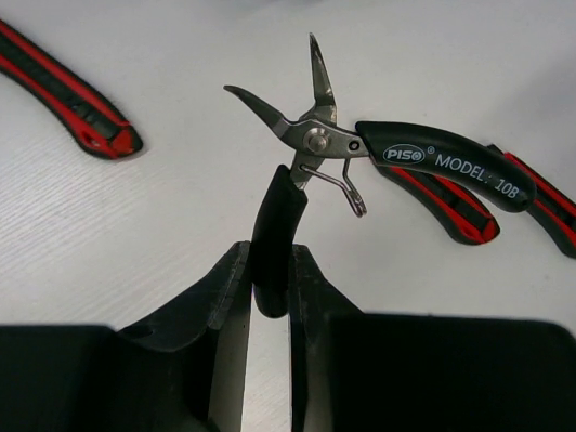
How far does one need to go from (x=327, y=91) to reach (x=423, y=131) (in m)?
0.029

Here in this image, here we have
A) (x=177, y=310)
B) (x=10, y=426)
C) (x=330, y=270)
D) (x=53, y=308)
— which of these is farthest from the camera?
(x=330, y=270)

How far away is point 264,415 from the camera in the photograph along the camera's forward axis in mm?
338

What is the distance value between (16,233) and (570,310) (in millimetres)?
483

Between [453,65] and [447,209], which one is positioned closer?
[447,209]

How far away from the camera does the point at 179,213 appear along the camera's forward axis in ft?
1.078

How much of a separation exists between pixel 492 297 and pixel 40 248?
0.379 m

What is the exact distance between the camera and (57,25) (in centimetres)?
31.3

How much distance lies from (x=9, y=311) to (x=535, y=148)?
1.534 ft

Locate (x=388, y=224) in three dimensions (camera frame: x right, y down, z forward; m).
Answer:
(0.086, 0.007, 0.366)

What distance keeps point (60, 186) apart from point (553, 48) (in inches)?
18.29

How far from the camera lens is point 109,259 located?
317 millimetres

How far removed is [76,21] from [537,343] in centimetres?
37.2

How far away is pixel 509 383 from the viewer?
32 mm

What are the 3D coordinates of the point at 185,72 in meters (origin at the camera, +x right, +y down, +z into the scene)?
(-0.082, -0.115, 0.333)

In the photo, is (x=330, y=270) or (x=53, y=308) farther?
(x=330, y=270)

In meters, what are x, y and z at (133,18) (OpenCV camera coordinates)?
(-0.121, -0.155, 0.325)

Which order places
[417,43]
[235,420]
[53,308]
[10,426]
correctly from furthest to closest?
[417,43] > [53,308] > [235,420] > [10,426]

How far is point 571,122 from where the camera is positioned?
0.411 m

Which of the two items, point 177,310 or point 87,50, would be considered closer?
point 177,310

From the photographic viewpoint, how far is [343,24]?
36.3 centimetres

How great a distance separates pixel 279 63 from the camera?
0.350m

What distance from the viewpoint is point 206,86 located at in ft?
1.102
